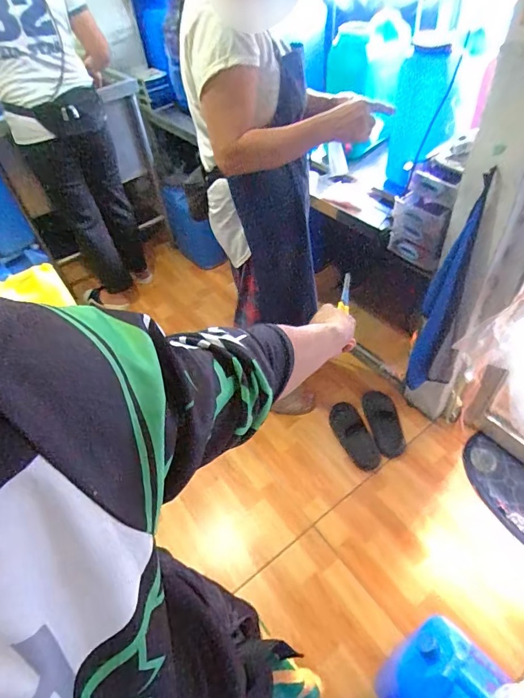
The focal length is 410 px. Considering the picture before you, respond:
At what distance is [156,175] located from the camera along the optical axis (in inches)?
81.68

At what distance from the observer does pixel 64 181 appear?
161.8 cm

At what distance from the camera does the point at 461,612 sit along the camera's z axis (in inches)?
43.69

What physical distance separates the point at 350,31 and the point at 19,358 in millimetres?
1511

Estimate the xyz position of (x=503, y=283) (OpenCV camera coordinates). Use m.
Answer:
(0.605, -0.164, 1.020)

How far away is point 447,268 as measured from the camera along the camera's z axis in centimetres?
102.4

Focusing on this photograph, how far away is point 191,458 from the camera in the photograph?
23.4 centimetres

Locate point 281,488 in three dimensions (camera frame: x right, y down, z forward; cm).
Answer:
(6.6, 46.7, 136.9)

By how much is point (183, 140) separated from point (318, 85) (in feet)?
2.81

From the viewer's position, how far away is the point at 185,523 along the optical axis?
132.0 cm

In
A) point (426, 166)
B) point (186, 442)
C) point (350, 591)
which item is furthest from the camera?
point (350, 591)

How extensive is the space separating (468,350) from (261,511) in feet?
2.63

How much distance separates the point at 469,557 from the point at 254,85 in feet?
4.45

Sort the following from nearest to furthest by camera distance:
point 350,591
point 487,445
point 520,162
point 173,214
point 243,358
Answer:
point 243,358 → point 520,162 → point 350,591 → point 487,445 → point 173,214

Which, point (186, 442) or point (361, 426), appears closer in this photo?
point (186, 442)

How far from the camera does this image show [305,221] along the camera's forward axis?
1076 millimetres

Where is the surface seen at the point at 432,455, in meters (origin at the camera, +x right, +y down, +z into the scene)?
(0.582, 0.365, 1.394)

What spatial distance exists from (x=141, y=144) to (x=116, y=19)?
0.54m

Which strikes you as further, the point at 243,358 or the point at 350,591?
the point at 350,591

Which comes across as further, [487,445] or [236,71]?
[487,445]

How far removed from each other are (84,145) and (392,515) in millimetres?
1714

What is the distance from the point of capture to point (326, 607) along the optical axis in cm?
114.7

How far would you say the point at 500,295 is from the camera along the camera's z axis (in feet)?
3.41
